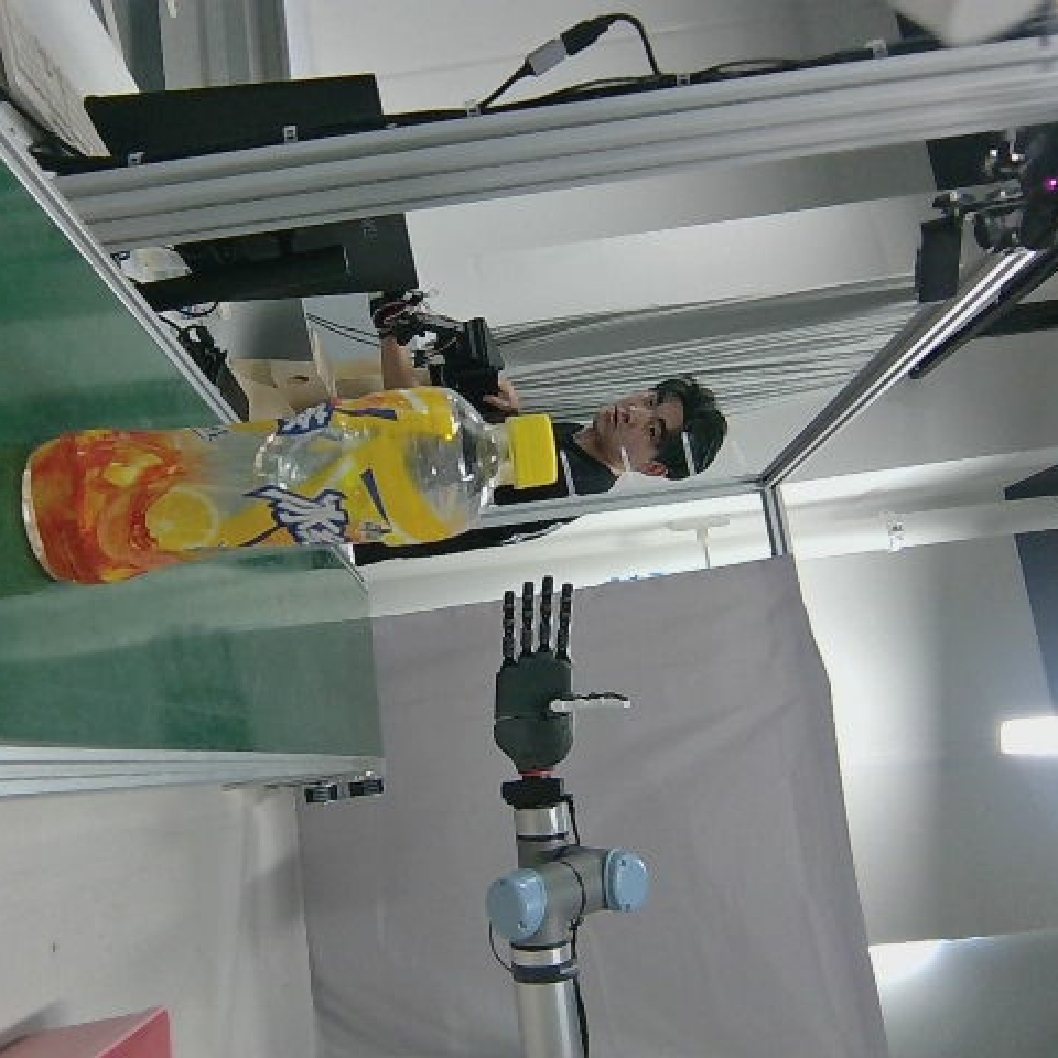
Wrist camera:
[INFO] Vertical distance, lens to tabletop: 0.181 m
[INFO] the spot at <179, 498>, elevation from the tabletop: 0.063 m
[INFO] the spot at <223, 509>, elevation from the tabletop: 0.080 m
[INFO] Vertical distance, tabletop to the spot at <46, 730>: 0.000 m
